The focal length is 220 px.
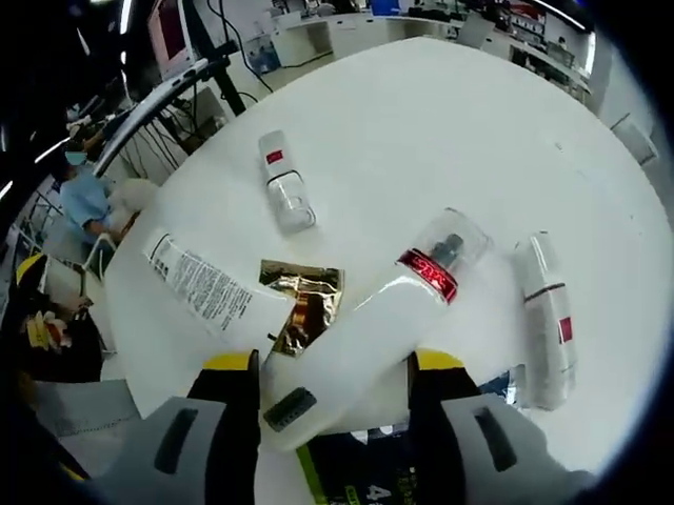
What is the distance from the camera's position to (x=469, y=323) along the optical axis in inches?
4.67

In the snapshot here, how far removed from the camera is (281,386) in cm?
12.6

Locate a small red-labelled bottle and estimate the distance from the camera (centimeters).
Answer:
(284, 188), 16.6 centimeters

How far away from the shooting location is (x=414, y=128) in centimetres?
20.7

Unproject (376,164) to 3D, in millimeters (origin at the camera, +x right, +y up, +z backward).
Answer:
(39, 81, -191)

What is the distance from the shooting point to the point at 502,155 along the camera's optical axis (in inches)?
6.69

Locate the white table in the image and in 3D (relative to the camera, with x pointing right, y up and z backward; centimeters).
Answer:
[442,126], at (12.5, 14.4, -20.2)

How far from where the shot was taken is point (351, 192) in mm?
182

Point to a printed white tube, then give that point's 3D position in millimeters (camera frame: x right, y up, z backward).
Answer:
(200,285), at (-102, -25, -147)

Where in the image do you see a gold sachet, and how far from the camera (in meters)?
(300, 304), 0.147 meters

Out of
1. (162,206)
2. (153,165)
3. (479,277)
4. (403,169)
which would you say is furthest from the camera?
(153,165)

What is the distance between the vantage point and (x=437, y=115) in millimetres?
214

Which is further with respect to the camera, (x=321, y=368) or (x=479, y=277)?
(x=479, y=277)

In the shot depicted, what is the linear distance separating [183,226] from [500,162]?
1.163 feet

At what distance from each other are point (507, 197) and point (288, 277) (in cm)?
19.9

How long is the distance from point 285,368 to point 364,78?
42.2cm

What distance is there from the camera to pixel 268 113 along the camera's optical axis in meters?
0.294

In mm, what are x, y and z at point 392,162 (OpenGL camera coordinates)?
(54, 83, -189)

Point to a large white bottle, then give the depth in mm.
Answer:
[364, 331], 98 mm

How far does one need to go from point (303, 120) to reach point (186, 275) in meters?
0.234

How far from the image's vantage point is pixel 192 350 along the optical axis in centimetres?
14.8

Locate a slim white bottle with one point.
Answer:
(548,315)

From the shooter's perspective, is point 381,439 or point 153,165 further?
point 153,165
